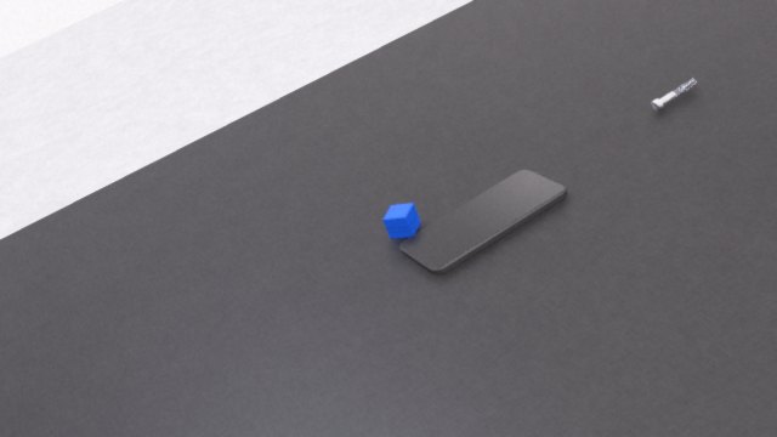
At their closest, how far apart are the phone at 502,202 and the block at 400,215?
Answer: 7 millimeters
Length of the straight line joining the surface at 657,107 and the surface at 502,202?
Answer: 198 millimeters
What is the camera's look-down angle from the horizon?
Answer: 28°
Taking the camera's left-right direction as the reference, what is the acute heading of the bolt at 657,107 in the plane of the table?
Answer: 32°
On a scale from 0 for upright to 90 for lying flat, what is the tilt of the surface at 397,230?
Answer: 0°
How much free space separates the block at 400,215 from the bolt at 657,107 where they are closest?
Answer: 265 millimeters
